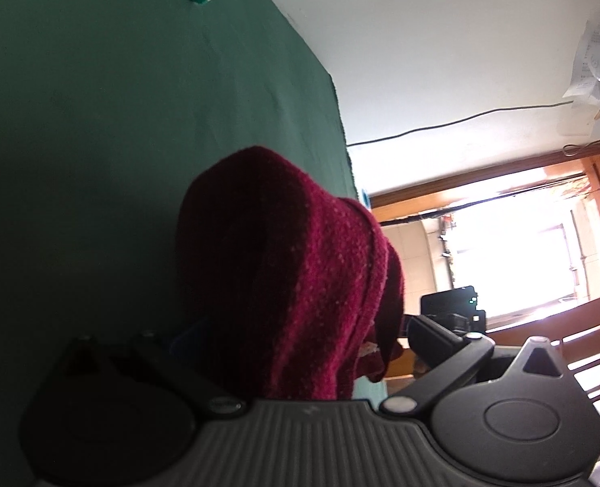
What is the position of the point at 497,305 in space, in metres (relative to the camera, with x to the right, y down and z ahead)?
(1.521, 0.475, 1.943)

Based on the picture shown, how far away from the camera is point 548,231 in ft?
5.718

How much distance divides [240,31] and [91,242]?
0.323 metres

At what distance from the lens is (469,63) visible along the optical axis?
1.848ft

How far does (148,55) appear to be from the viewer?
0.169 metres

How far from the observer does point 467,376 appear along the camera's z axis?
2.79 inches

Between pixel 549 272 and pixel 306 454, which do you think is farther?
pixel 549 272

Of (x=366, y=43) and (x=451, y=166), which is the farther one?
(x=451, y=166)

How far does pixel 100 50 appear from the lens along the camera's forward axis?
129mm

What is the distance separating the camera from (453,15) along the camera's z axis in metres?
0.425

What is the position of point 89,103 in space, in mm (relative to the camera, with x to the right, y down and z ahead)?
(-118, -78, 125)

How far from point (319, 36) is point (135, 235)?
1.784 feet

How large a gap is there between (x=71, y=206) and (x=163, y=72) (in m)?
0.131

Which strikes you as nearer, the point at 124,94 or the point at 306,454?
the point at 306,454

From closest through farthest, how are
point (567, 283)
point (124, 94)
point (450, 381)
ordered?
point (450, 381) → point (124, 94) → point (567, 283)

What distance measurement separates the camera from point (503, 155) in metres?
1.087

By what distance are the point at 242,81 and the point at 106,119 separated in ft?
0.617

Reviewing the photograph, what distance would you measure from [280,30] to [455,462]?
581 mm

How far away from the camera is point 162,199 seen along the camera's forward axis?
16.9 centimetres

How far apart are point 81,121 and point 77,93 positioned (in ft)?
0.061

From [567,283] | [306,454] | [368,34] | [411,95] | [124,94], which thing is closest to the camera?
[306,454]

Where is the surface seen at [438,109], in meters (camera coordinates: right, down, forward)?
(0.406, -0.400, 0.770)

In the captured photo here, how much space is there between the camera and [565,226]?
1639 mm
